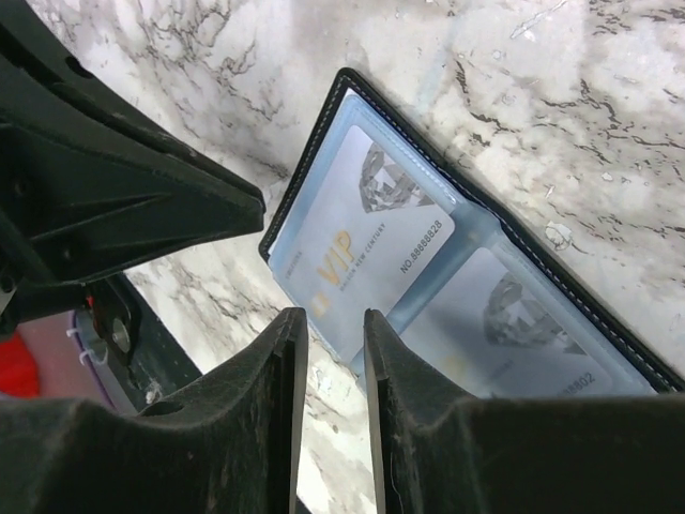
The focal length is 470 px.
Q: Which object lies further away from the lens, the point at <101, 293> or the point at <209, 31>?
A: point at <101, 293>
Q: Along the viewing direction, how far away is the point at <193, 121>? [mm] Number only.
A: 262
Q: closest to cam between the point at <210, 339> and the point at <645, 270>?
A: point at <645, 270>
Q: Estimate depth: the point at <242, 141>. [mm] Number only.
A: 235
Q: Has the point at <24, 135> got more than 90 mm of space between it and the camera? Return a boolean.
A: True
